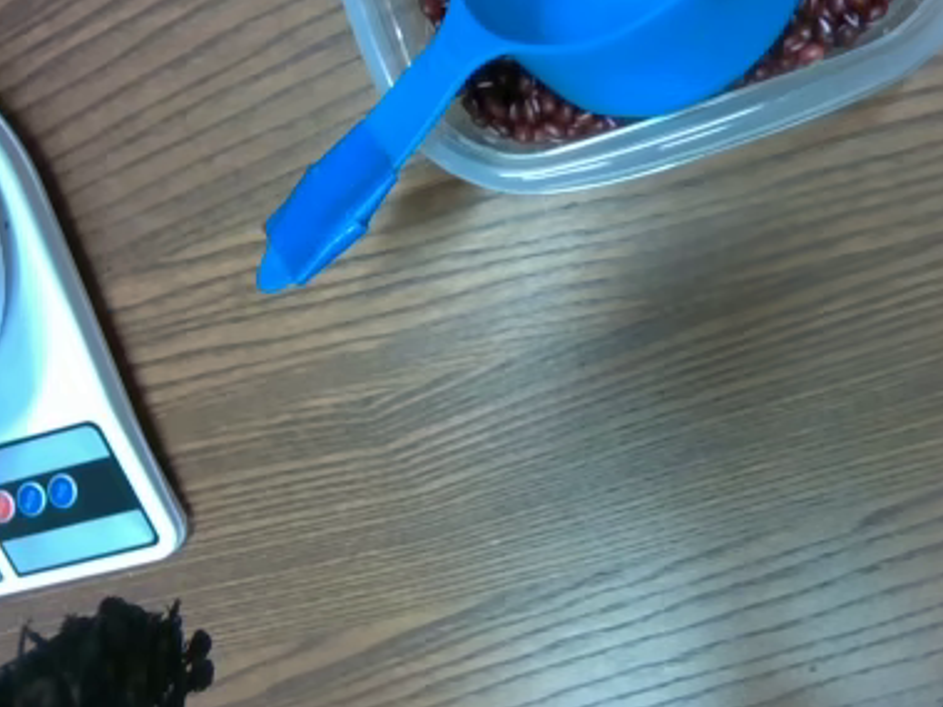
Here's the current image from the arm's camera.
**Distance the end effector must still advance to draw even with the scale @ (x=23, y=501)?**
7.3 inches.

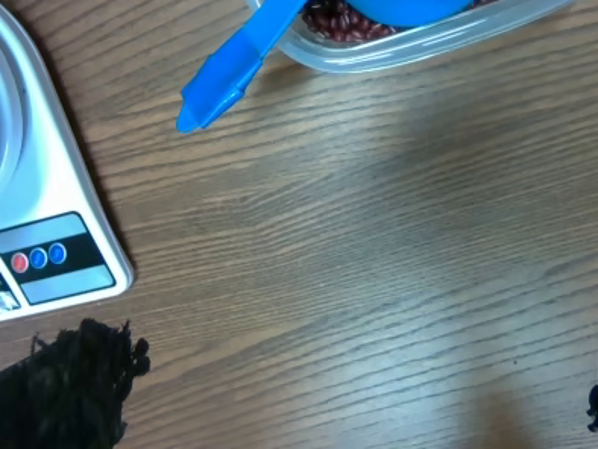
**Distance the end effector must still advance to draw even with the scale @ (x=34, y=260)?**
7.3 inches.

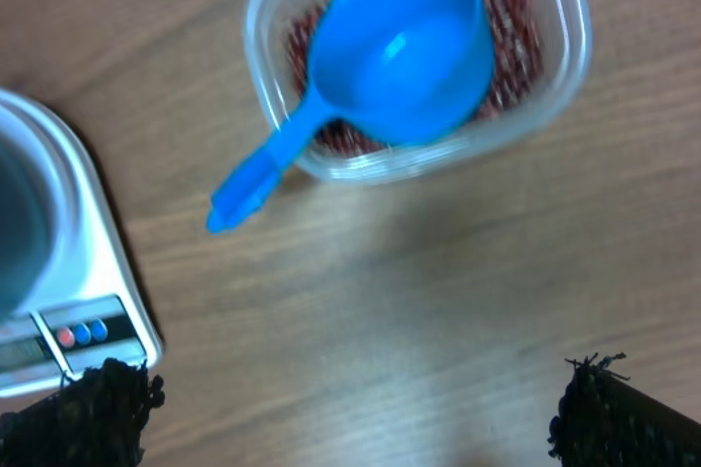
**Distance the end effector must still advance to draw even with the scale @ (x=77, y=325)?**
7.2 inches.

